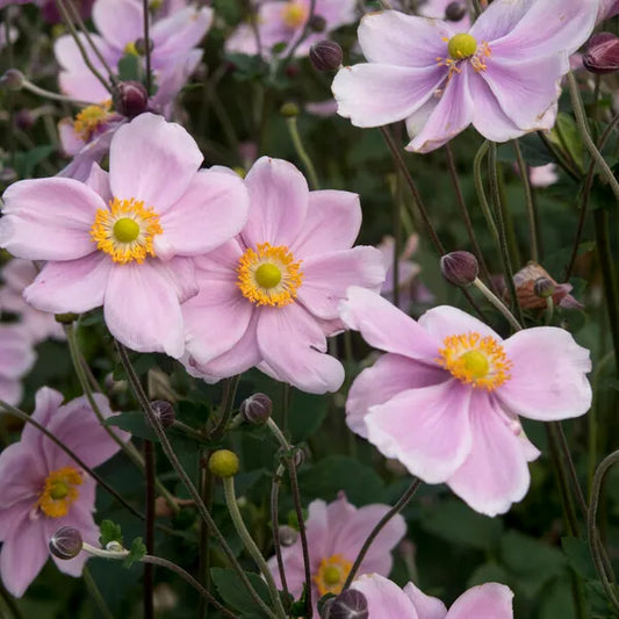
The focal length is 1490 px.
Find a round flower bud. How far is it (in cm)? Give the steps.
Location: (459, 268)
Edges: (440, 261), (476, 274)
Span in pixels = √((476 - 440)² + (274 - 261)²) = 38 px
True span ≈ 1.1 cm
Depth = focal length · true span / span in pixels = 1490 · 1.1 / 38 = 43.1 cm
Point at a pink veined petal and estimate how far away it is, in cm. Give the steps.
Location: (491, 461)
Edges: (487, 393), (492, 515)
Span in pixels = √((492 - 487)² + (515 - 393)²) = 122 px
True span ≈ 3.2 cm
Depth = focal length · true span / span in pixels = 1490 · 3.2 / 122 = 39.1 cm
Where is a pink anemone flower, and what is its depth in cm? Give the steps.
Location: (461, 396)
Edges: (343, 319), (584, 412)
Span in pixels = √((584 - 343)² + (412 - 319)²) = 258 px
True span ≈ 7.0 cm
Depth = focal length · true span / span in pixels = 1490 · 7.0 / 258 = 40.4 cm
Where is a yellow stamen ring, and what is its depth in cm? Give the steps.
Location: (126, 230)
Edges: (92, 227), (159, 234)
Span in pixels = √((159 - 92)² + (234 - 227)²) = 67 px
True span ≈ 1.9 cm
Depth = focal length · true span / span in pixels = 1490 · 1.9 / 67 = 42.3 cm
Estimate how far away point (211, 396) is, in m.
0.488
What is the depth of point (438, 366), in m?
0.411
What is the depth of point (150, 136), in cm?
43.3
